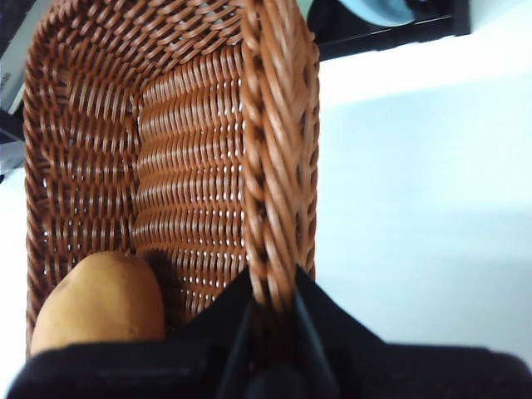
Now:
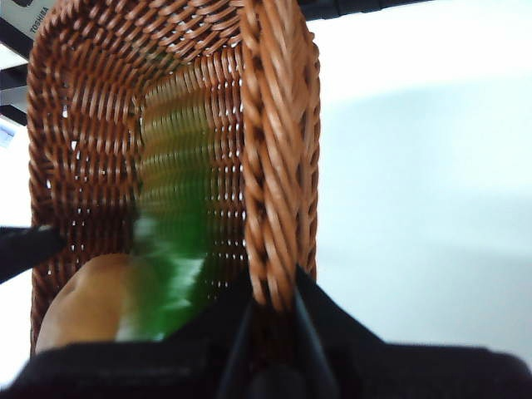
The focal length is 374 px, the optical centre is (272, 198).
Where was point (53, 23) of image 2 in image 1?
moved
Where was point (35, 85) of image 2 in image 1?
moved
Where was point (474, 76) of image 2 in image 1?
[394, 124]
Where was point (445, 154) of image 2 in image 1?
[372, 196]
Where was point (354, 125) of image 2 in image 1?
hidden
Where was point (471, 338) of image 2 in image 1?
hidden
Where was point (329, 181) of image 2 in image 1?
hidden
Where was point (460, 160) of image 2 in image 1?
[385, 201]
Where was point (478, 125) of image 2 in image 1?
[399, 169]
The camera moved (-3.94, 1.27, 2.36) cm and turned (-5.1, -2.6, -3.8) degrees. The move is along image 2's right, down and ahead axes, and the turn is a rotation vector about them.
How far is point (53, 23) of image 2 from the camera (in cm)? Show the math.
In image 1: it moved, so can't triangulate
Depth ≈ 20.8 cm
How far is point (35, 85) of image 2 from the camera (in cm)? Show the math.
In image 1: it moved, so can't triangulate
Depth ≈ 21.9 cm
